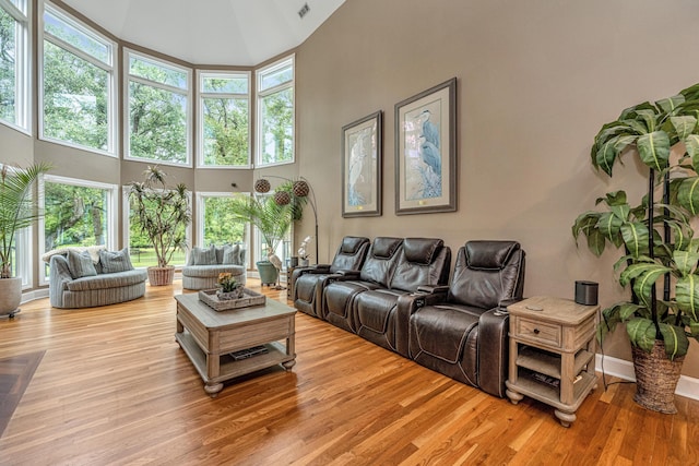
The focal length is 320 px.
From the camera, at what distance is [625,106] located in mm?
2408

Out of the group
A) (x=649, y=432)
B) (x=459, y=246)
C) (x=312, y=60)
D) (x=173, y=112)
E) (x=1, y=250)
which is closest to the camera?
(x=649, y=432)

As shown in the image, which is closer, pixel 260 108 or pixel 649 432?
pixel 649 432

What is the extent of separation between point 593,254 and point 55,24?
8479 millimetres

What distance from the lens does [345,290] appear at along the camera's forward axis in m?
3.63

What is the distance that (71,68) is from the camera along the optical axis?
5.69 meters

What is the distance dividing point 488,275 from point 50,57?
25.0 feet

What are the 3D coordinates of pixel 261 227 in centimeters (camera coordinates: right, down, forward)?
(-170, -11, 608)

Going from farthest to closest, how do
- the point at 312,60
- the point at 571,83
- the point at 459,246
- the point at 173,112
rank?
the point at 173,112 > the point at 312,60 > the point at 459,246 > the point at 571,83

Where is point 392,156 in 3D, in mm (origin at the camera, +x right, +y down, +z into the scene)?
(594, -1053, 4340)

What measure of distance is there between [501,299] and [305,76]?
5.60 meters

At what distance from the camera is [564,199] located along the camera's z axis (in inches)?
106

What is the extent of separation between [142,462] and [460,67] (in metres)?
4.16

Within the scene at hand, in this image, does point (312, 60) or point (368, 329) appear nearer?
point (368, 329)

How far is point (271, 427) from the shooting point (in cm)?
188

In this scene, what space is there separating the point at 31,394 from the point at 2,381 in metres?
0.43

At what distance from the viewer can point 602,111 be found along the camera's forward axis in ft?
8.21

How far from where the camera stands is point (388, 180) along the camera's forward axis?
441 centimetres

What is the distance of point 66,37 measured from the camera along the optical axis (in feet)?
18.3

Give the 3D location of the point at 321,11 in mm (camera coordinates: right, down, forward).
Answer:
(-490, -3898, 5539)

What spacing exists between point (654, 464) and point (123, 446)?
2.77 m

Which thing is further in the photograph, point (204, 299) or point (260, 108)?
point (260, 108)

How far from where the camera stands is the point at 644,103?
210 cm
